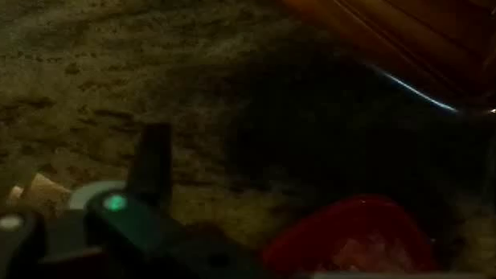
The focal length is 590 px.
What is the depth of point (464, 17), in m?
0.689
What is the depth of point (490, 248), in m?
0.556
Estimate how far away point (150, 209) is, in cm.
11.4
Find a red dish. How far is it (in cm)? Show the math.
Position in the image: (360, 236)
Opposite edges: (276, 235), (424, 232)
Span in the image = sqrt((424 - 276)^2 + (235 - 232)^2) = 148 px
Actual span ≈ 13.3 cm
Depth = focal length * actual span / span in the image = 590 * 13.3 / 148 = 53.0 cm
